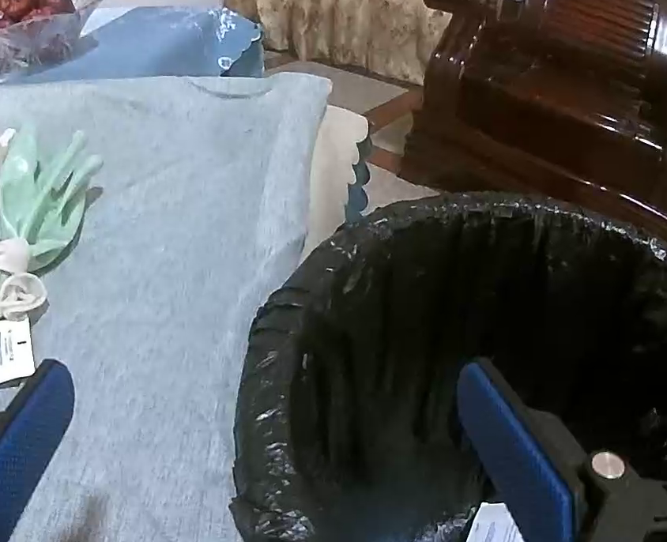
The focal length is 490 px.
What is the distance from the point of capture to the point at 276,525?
0.15 meters

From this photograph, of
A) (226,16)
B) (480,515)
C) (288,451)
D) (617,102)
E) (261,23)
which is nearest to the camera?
(288,451)

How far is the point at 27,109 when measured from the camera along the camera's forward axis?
0.44 metres

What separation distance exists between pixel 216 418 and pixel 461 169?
1172 mm

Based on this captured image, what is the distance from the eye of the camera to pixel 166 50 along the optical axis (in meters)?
0.68

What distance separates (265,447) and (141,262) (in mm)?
160

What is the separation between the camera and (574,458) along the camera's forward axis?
0.245ft

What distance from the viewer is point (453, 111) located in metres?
1.19

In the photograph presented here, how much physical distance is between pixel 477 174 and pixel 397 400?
992 millimetres

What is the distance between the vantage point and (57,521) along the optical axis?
158 mm

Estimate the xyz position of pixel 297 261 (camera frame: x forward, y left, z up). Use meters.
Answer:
(0.278, 0.021, 0.005)

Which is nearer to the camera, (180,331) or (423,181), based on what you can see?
(180,331)

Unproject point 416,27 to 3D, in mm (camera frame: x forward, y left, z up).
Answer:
(1908, -389, 1047)

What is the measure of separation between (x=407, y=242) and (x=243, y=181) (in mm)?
122

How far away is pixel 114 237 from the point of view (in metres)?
0.30

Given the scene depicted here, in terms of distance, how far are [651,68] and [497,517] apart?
1500mm

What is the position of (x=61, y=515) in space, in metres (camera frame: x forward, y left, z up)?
(0.160, 0.108, -0.106)

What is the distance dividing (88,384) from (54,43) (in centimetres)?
62.0

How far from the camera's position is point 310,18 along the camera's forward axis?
211.8 centimetres

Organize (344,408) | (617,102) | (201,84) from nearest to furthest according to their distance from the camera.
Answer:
(344,408), (201,84), (617,102)

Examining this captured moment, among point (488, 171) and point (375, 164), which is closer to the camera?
point (488, 171)

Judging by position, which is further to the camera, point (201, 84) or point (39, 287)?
point (201, 84)

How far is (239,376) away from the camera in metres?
0.21
